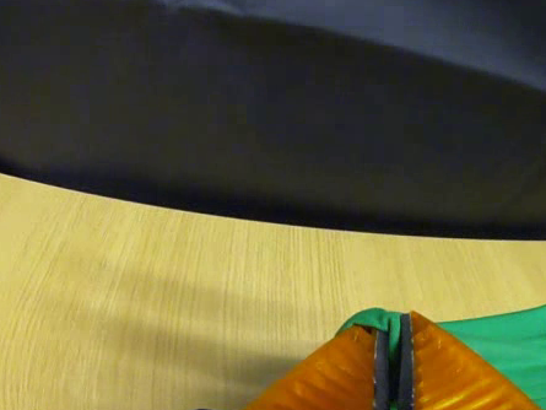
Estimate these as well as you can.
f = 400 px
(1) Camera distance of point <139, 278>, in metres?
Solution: 0.270
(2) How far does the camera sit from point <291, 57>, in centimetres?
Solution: 21.5
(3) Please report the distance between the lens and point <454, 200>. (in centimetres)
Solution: 30.5
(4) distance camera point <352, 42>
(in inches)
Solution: 8.1
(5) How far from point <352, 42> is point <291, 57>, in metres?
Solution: 0.037
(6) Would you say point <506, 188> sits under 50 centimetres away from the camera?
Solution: Yes
